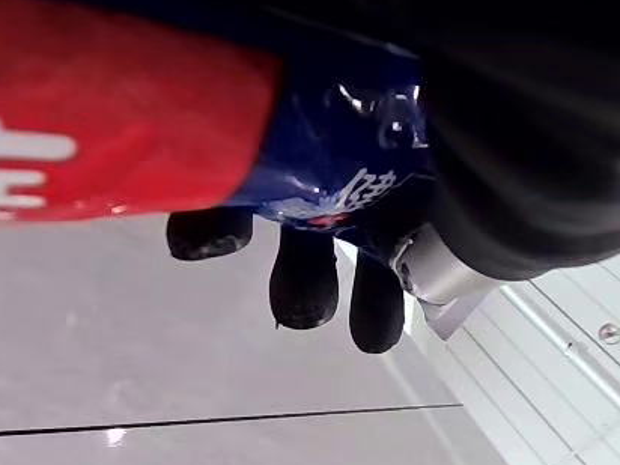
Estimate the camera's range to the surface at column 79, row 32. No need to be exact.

2 in from the camera.

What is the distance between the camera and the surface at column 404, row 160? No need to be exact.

Its depth is about 4 in.

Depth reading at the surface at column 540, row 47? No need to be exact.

Its depth is about 2 in.

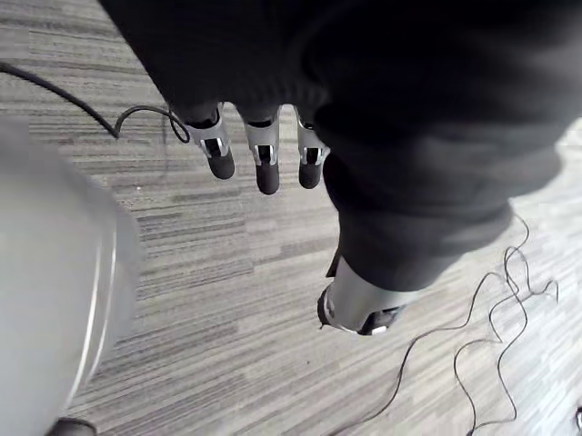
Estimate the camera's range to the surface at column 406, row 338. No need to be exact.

36 in from the camera.

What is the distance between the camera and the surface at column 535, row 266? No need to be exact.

Its depth is about 55 in.

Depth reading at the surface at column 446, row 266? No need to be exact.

Its depth is about 4 in.

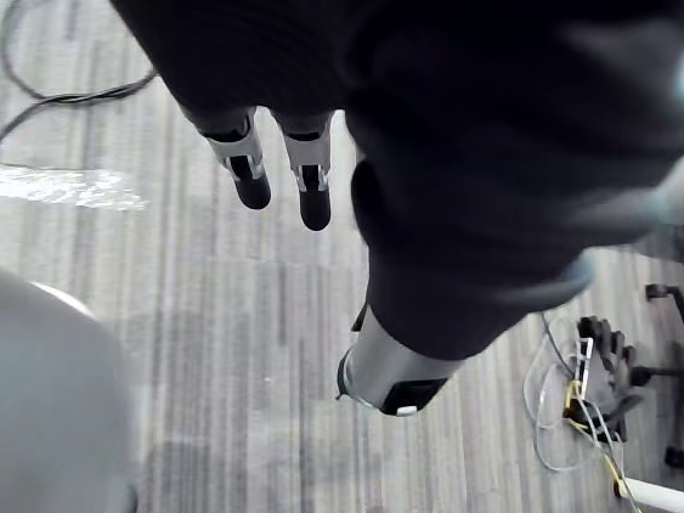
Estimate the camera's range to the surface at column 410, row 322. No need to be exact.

4 in from the camera.

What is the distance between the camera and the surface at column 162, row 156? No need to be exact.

Its depth is about 23 in.

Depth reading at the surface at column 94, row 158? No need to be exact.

Its depth is about 22 in.

